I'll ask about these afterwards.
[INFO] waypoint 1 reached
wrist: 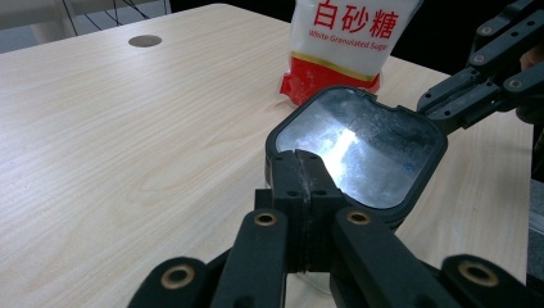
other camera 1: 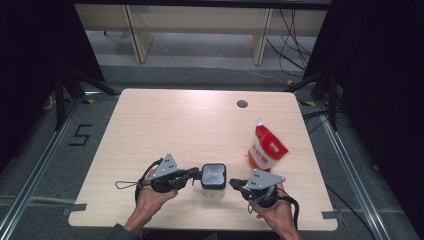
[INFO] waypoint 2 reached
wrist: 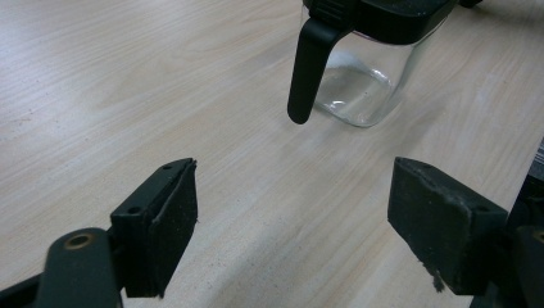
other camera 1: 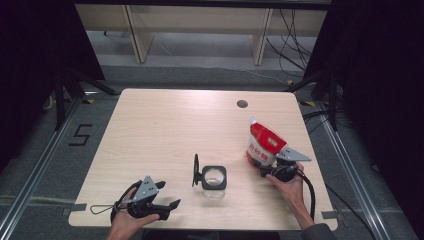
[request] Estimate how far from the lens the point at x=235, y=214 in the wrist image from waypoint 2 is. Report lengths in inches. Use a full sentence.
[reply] Along the camera's viewing axis, the point at x=235, y=214 in the wrist image from waypoint 2 is 6.0 inches out.
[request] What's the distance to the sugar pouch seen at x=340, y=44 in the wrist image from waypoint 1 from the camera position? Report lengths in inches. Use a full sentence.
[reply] The sugar pouch seen at x=340, y=44 in the wrist image from waypoint 1 sits 9.9 inches from the camera.
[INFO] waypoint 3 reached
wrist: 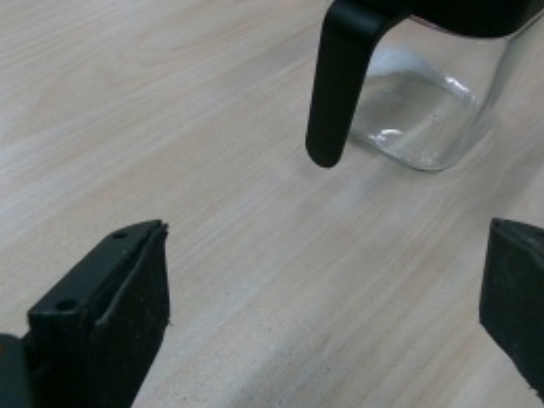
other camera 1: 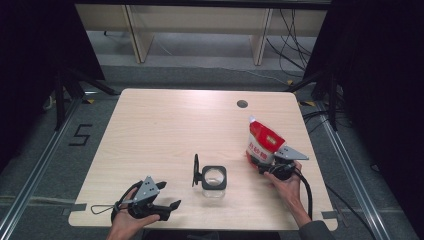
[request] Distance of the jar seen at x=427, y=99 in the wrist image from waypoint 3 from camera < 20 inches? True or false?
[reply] true
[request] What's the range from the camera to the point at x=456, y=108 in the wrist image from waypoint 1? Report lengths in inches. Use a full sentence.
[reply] Measured from the camera, the point at x=456, y=108 in the wrist image from waypoint 1 is 6.7 inches away.
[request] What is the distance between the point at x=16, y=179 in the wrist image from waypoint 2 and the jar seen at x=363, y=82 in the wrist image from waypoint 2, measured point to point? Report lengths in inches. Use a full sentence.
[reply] Measured in 3D, the distance from the point at x=16, y=179 in the wrist image from waypoint 2 to the jar seen at x=363, y=82 in the wrist image from waypoint 2 is 9.2 inches.
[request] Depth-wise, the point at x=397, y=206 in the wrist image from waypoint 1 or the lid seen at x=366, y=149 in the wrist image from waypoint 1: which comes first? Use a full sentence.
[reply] From the camera's viewpoint, the closer of the point at x=397, y=206 in the wrist image from waypoint 1 and the lid seen at x=366, y=149 in the wrist image from waypoint 1 is the point at x=397, y=206 in the wrist image from waypoint 1.
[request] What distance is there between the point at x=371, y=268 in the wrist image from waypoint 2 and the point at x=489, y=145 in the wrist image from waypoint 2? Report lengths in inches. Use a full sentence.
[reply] Taking depth into account, the point at x=371, y=268 in the wrist image from waypoint 2 and the point at x=489, y=145 in the wrist image from waypoint 2 are 5.1 inches apart.
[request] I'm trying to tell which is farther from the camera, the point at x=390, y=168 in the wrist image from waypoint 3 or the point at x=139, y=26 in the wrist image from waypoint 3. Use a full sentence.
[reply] When the point at x=390, y=168 in the wrist image from waypoint 3 and the point at x=139, y=26 in the wrist image from waypoint 3 are compared by camera distance, the farther is the point at x=139, y=26 in the wrist image from waypoint 3.
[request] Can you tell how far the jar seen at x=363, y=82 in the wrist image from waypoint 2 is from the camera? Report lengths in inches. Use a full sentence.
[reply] The estimated depth of the jar seen at x=363, y=82 in the wrist image from waypoint 2 from the camera is 8.2 inches.
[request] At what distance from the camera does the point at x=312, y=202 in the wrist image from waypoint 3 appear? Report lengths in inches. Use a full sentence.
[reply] The range from the camera to the point at x=312, y=202 in the wrist image from waypoint 3 is 7.3 inches.
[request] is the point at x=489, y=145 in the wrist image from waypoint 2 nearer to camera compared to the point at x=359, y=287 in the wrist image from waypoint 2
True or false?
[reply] false
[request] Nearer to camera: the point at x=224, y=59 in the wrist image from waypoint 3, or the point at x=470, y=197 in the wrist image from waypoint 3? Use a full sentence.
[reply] Comparing how far the point at x=224, y=59 in the wrist image from waypoint 3 and the point at x=470, y=197 in the wrist image from waypoint 3 are from the camera, the nearer is the point at x=470, y=197 in the wrist image from waypoint 3.
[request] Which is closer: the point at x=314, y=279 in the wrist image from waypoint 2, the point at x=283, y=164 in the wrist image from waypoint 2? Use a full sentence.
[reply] Between the point at x=314, y=279 in the wrist image from waypoint 2 and the point at x=283, y=164 in the wrist image from waypoint 2, the one more in the foreground is the point at x=314, y=279 in the wrist image from waypoint 2.
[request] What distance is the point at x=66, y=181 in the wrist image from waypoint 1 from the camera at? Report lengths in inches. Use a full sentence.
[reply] The range from the camera to the point at x=66, y=181 in the wrist image from waypoint 1 is 8.7 inches.
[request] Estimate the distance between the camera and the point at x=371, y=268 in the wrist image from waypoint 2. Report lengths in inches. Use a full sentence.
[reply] Relative to the camera, the point at x=371, y=268 in the wrist image from waypoint 2 sits at a depth of 5.5 inches.
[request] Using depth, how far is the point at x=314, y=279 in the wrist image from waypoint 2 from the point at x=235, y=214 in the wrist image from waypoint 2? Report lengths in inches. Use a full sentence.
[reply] The estimated distance from the point at x=235, y=214 in the wrist image from waypoint 2 to the point at x=314, y=279 in the wrist image from waypoint 2 is 2.1 inches.
